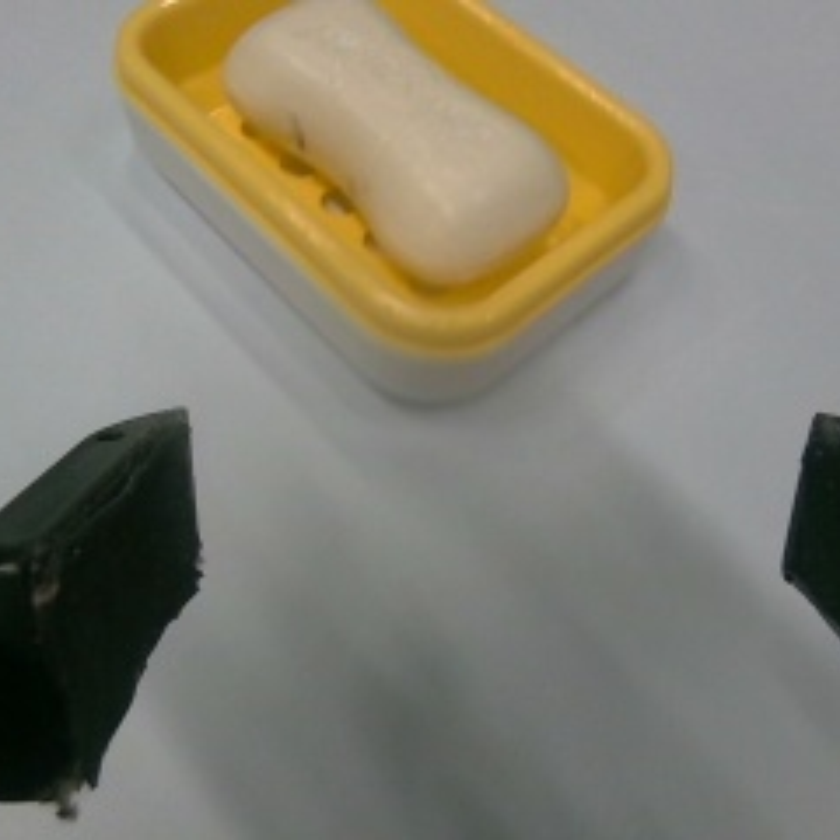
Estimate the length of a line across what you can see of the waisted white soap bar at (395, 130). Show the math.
Actual size ≈ 3.8 cm
Edges: (341, 188), (447, 76)
Apparent size = √((447 - 341)² + (188 - 76)²) = 154 px
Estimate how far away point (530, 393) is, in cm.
19.3
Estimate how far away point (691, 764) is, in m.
0.155
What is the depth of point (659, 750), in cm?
15.6
